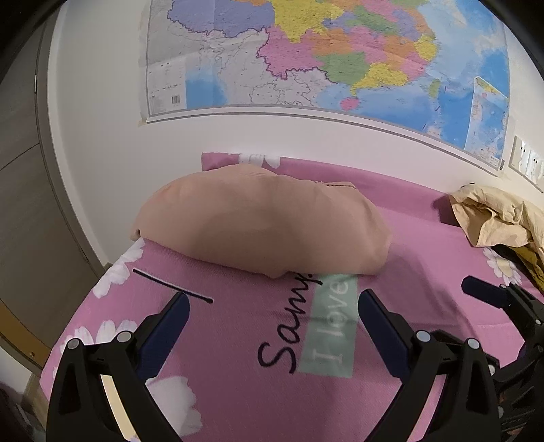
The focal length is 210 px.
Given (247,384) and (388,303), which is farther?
(388,303)

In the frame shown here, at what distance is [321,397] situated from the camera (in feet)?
0.42

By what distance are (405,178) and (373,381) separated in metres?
0.39

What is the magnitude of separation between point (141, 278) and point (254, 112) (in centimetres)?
36.9

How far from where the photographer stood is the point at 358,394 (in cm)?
12.6

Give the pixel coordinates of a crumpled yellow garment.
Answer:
(493, 217)

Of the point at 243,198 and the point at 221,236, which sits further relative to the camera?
the point at 243,198

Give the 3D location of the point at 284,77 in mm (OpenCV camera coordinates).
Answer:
(22, -304, 320)

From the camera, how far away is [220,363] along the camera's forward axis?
0.497ft

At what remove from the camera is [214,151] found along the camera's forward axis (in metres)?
0.46

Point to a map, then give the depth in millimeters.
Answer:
(323, 57), 277 millimeters

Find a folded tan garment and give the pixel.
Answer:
(265, 224)

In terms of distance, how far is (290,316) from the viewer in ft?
0.63

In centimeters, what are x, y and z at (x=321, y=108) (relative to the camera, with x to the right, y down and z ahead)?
(9.3, -24.3, 34.1)

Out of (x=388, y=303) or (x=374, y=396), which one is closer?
(x=374, y=396)

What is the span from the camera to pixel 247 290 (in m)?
0.21

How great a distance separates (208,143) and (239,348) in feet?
1.45

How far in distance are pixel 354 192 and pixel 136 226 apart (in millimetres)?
361

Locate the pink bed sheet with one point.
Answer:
[425, 238]

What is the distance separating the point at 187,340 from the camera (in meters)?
0.17

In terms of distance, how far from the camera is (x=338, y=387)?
13.4 cm
